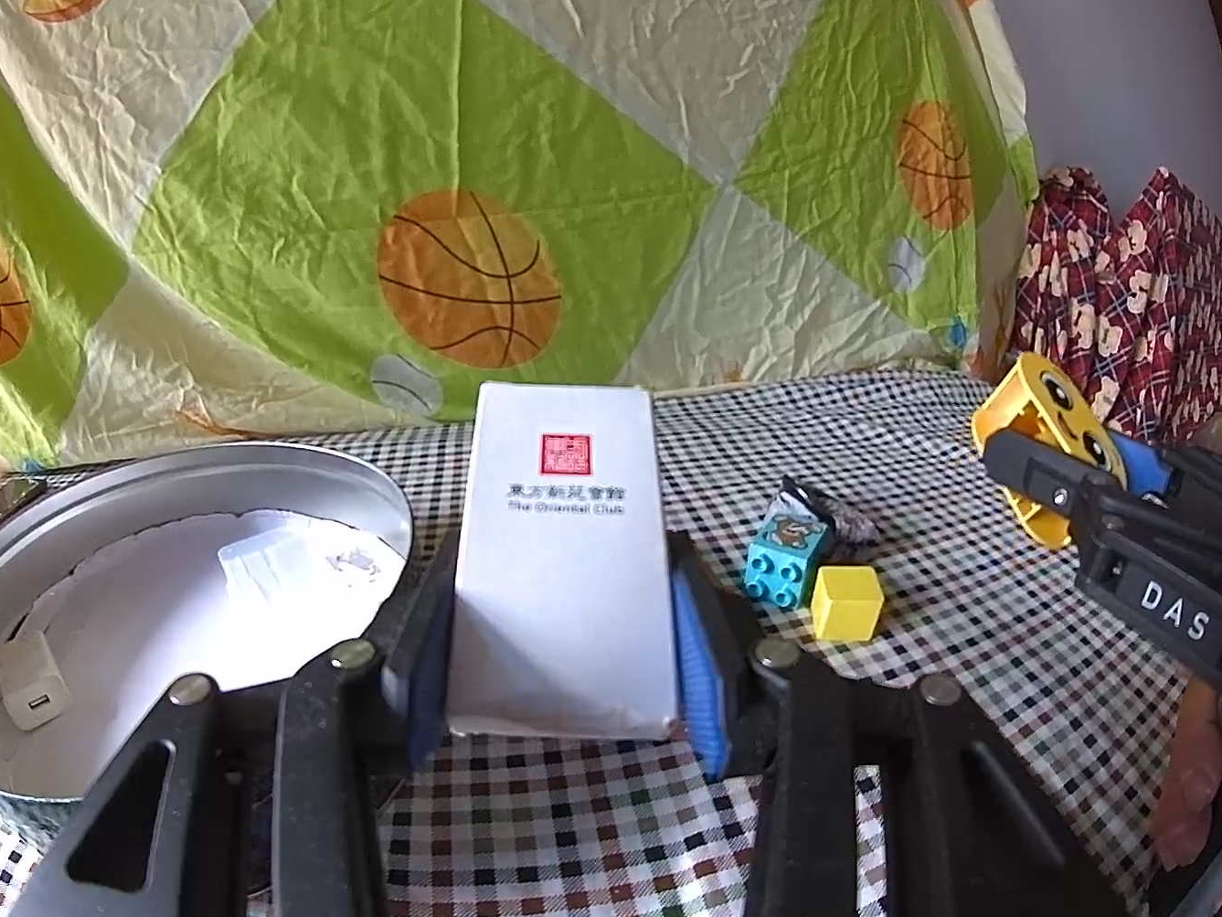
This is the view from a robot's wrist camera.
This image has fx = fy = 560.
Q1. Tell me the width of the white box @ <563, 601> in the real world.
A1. 39 millimetres

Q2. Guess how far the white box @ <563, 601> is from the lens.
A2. 97 millimetres

